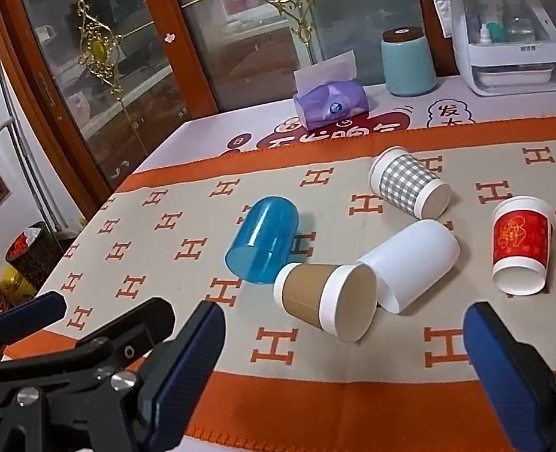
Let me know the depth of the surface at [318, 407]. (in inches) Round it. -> 12
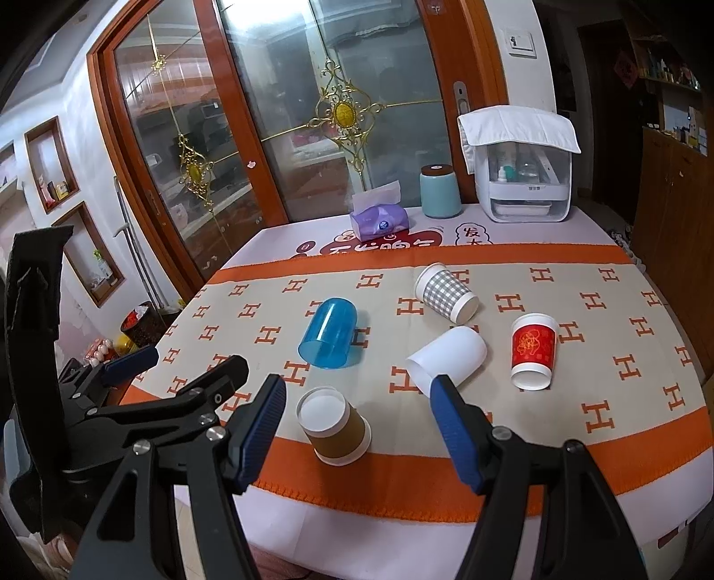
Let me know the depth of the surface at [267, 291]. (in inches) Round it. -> 24
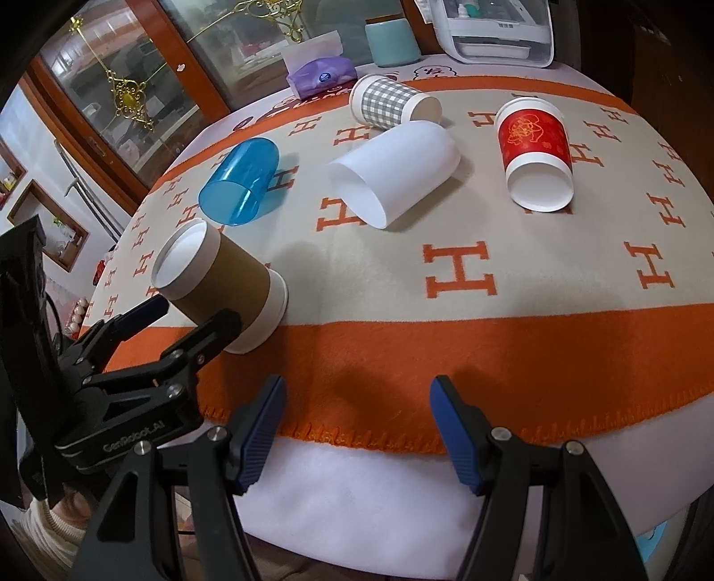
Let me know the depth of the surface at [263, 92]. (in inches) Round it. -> 24
